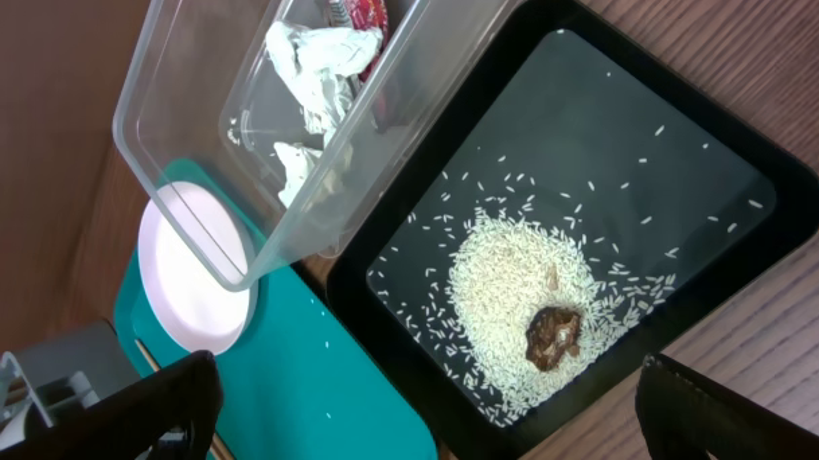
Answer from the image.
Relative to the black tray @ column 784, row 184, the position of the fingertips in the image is lower.
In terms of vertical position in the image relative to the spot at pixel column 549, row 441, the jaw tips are further up.
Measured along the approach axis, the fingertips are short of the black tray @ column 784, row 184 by 14.5 cm.
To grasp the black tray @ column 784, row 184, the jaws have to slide right.
